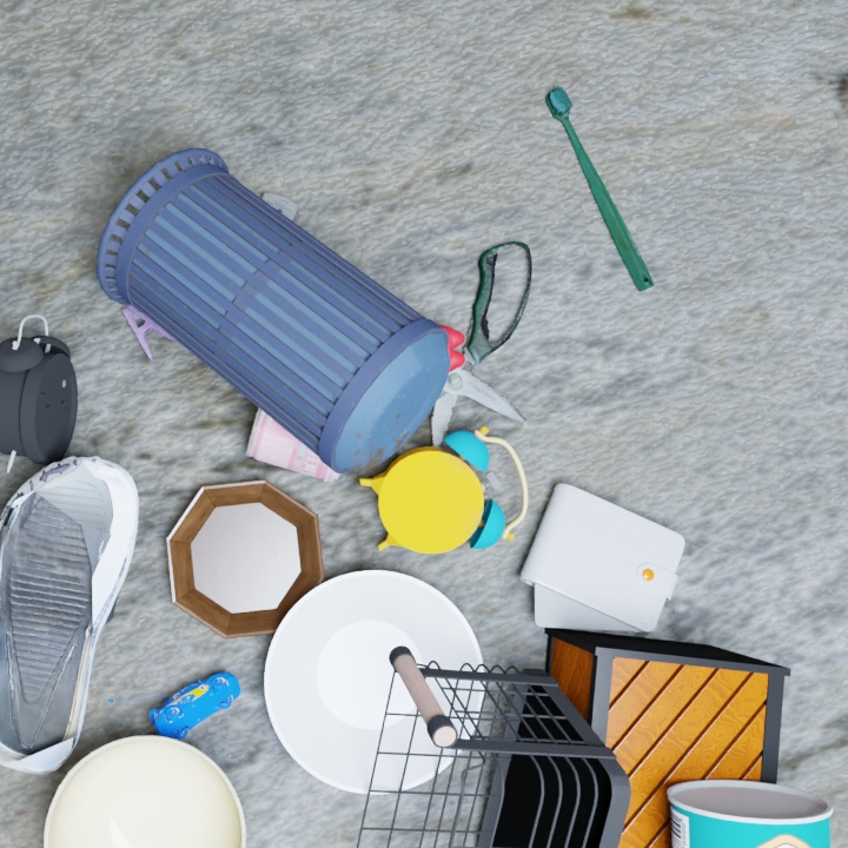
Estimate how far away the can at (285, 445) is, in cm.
87.0
